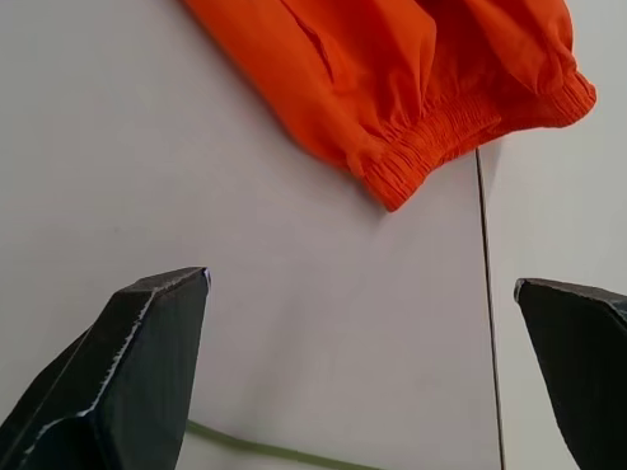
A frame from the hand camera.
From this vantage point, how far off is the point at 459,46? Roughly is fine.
~24 centimeters
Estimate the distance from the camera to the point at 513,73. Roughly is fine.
~24 centimeters
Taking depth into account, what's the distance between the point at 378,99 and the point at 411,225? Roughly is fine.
~6 centimeters
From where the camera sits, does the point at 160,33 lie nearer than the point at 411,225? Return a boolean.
true
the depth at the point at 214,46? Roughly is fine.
~20 centimeters
